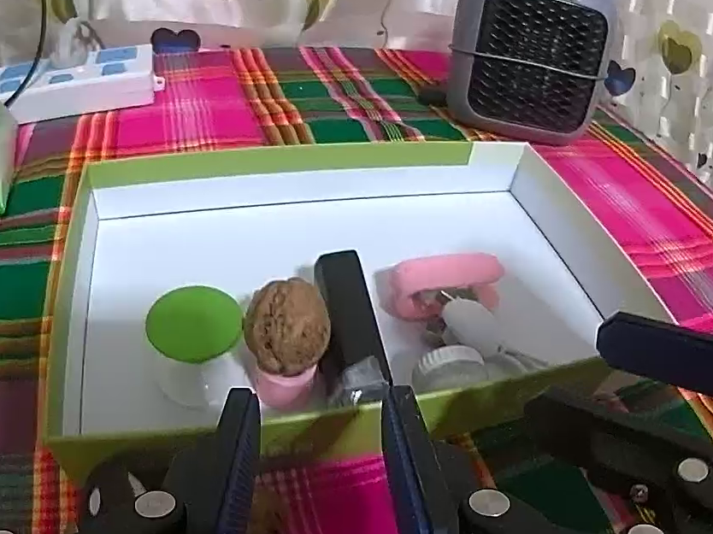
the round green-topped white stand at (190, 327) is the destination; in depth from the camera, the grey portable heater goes closer
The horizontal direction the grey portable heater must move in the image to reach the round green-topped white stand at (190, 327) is left.
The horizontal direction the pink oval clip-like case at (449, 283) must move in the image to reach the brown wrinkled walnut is left.
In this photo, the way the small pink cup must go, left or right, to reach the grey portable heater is right.
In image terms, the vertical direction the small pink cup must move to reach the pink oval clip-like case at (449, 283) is up.
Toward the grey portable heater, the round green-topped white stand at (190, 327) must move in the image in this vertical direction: up.
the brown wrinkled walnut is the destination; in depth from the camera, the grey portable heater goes closer
